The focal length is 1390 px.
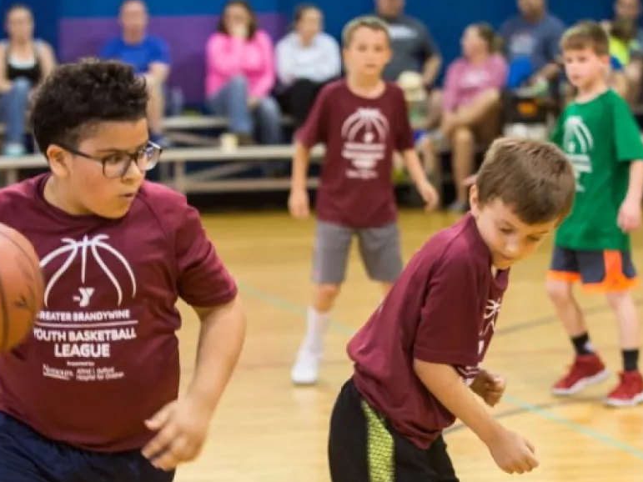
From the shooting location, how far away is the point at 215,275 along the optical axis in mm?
3195

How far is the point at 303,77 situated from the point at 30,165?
2.70 m

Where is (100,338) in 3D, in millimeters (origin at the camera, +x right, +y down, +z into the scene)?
(-490, 217, 3055)

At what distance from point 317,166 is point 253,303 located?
5.44m

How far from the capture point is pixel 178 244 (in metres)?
3.15

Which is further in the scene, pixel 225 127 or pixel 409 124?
pixel 225 127

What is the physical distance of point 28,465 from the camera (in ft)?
10.0

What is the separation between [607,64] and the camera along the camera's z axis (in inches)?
246

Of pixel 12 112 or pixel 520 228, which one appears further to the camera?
pixel 12 112

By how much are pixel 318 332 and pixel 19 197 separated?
348 cm

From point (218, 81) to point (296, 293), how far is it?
16.0ft

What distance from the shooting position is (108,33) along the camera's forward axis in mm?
13703

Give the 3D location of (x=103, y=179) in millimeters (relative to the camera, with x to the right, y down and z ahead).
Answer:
(-474, -134, 3002)

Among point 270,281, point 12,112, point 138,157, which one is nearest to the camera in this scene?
point 138,157

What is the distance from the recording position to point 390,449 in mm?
3360

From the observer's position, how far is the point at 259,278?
9451mm

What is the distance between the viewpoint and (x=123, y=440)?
314 centimetres

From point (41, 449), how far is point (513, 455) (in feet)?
3.54

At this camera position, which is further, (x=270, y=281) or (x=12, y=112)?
(x=12, y=112)

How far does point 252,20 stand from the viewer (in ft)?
43.2

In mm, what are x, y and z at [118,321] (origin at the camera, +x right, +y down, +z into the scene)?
(-451, 179, 3071)

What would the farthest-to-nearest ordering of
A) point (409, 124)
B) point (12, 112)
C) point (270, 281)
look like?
point (12, 112)
point (270, 281)
point (409, 124)

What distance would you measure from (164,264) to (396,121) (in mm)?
3566
